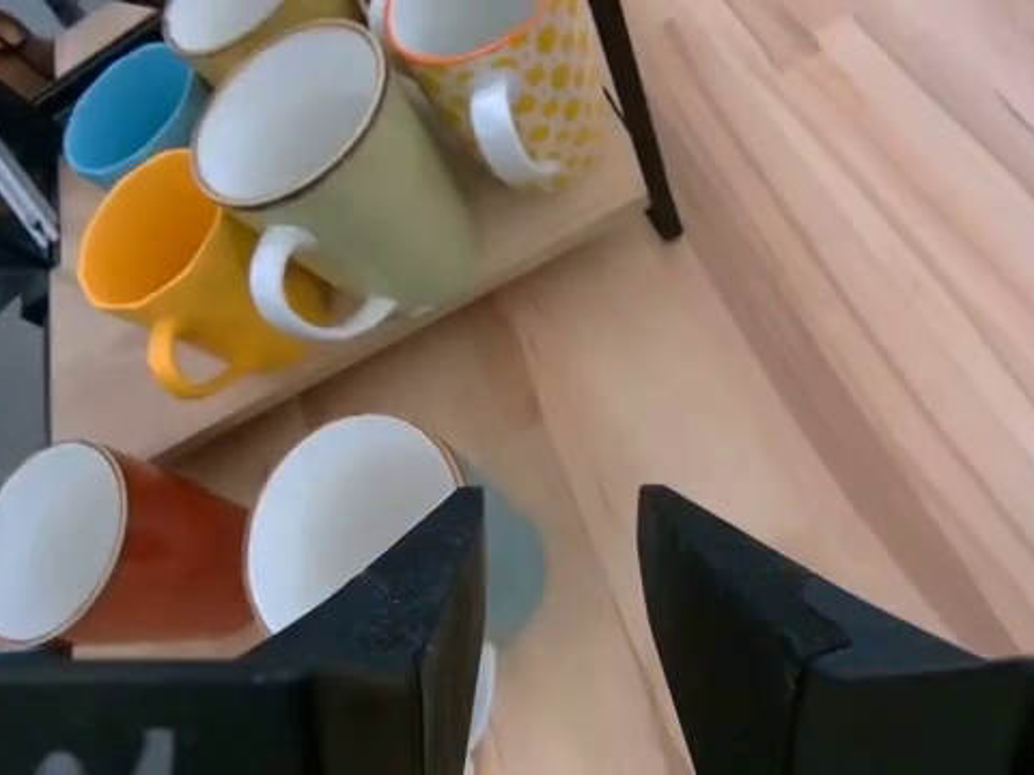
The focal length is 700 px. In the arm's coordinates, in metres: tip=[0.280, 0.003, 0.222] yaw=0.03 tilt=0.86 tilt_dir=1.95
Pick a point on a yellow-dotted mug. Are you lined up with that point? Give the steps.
Yellow-dotted mug: pixel (498, 63)
Where the gripper would land if lowered straight down: (728, 643)
Gap right in the picture ≈ -0.046 m
Gap up in the picture ≈ 0.207 m
Picture right, in the arm's axes = (cos(yaw), sin(yaw)) = (cos(0.03), sin(0.03)) = (1.000, 0.030)
Picture up, in the arm's axes = (-sin(yaw), cos(yaw)) = (-0.030, 1.000)
Move = gap right × picture right + gap up × picture up = -0.046 × (1.000, 0.030) + 0.207 × (-0.030, 1.000) = (-0.052, 0.206) m
New position = tip + move = (0.280, 0.003) + (-0.052, 0.206) = (0.228, 0.209) m
Distance to move = √((-0.052)² + 0.206²) = 0.212 m
Lined up (within 0.02 m)? 0.212 ≥ 0.02, so no
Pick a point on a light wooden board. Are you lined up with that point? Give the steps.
Light wooden board: pixel (541, 227)
Where the gripper would land if lowered straight down: (728, 643)
Gap right in the picture ≈ -0.062 m
Gap up in the picture ≈ 0.203 m
Picture right, in the arm's axes = (cos(yaw), sin(yaw)) = (cos(0.03), sin(0.03)) = (1.000, 0.030)
Picture up, in the arm's axes = (-sin(yaw), cos(yaw)) = (-0.030, 1.000)
Move = gap right × picture right + gap up × picture up = -0.062 × (1.000, 0.030) + 0.203 × (-0.030, 1.000) = (-0.068, 0.201) m
New position = tip + move = (0.280, 0.003) + (-0.068, 0.201) = (0.212, 0.204) m
Distance to move = √((-0.068)² + 0.201²) = 0.212 m
Lined up (within 0.02 m)? 0.212 ≥ 0.02, so no
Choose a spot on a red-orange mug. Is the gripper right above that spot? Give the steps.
Red-orange mug: pixel (76, 562)
Where the gripper would land if lowered straight down: (728, 643)
Gap right in the picture ≈ -0.252 m
Gap up in the picture ≈ 0.030 m
Picture right, in the arm's axes = (cos(yaw), sin(yaw)) = (cos(0.03), sin(0.03)) = (1.000, 0.030)
Picture up, in the arm's axes = (-sin(yaw), cos(yaw)) = (-0.030, 1.000)
Move = gap right × picture right + gap up × picture up = -0.252 × (1.000, 0.030) + 0.030 × (-0.030, 1.000) = (-0.253, 0.022) m
New position = tip + move = (0.280, 0.003) + (-0.253, 0.022) = (0.027, 0.025) m
Distance to move = √((-0.253)² + 0.022²) = 0.254 m
Lined up (within 0.02 m)? 0.254 ≥ 0.02, so no
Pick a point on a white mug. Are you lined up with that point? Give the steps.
White mug: pixel (347, 537)
Where the gripper would land if lowered straight down: (728, 643)
Gap right in the picture ≈ -0.127 m
Gap up in the picture ≈ 0.034 m
Picture right, in the arm's axes = (cos(yaw), sin(yaw)) = (cos(0.03), sin(0.03)) = (1.000, 0.030)
Picture up, in the arm's axes = (-sin(yaw), cos(yaw)) = (-0.030, 1.000)
Move = gap right × picture right + gap up × picture up = -0.127 × (1.000, 0.030) + 0.034 × (-0.030, 1.000) = (-0.128, 0.030) m
New position = tip + move = (0.280, 0.003) + (-0.128, 0.030) = (0.152, 0.033) m
Distance to move = √((-0.128)² + 0.030²) = 0.131 m
Lined up (within 0.02 m)? 0.131 ≥ 0.02, so no
